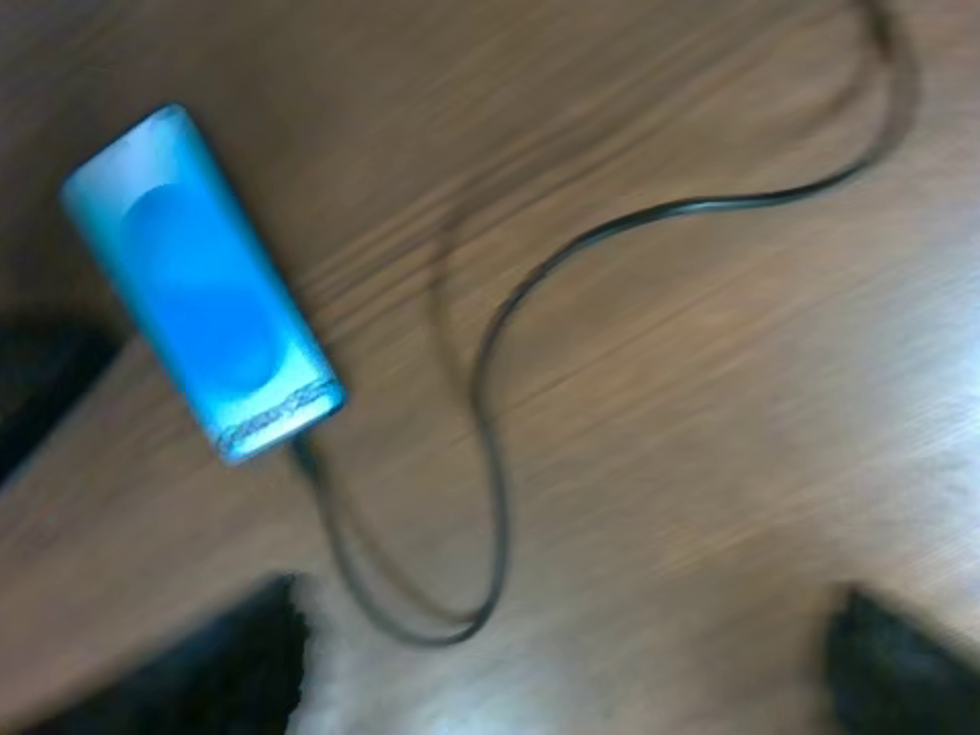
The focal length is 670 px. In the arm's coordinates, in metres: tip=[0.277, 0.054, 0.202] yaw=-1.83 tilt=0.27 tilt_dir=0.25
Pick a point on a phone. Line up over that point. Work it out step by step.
Phone: at (150, 203)
Going straight down, the gripper lands at: (638, 354)
Offset right in the picture ≈ -0.226 m
Offset up in the picture ≈ 0.067 m
Picture right, in the arm's axes = (cos(yaw), sin(yaw)) = (cos(-1.83), sin(-1.83)) = (-0.256, -0.967)
Picture up, in the arm's axes = (-sin(yaw), cos(yaw)) = (0.967, -0.256)
Move = offset right × picture right + offset up × picture up = -0.226 × (-0.256, -0.967) + 0.067 × (0.967, -0.256) = (0.123, 0.201) m
New position = tip + move = (0.277, 0.054) + (0.123, 0.201) = (0.400, 0.255) m
Distance to move = √(0.123² + 0.201²) = 0.236 m
Lined up to begin with (within 0.02 m)? 0.236 ≥ 0.02, so no
